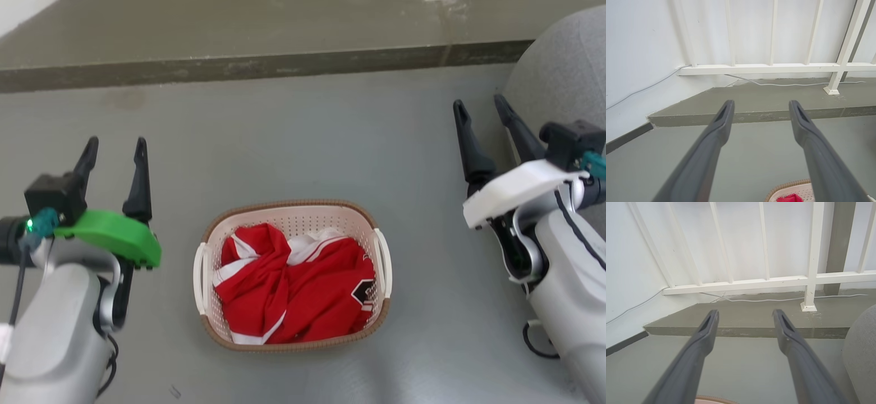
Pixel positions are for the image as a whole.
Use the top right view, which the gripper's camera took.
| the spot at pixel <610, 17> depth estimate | 45.1 cm |
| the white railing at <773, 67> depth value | 66.4 cm |
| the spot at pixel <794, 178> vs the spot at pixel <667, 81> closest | the spot at pixel <794, 178> |
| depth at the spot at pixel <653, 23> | 54.0 cm |
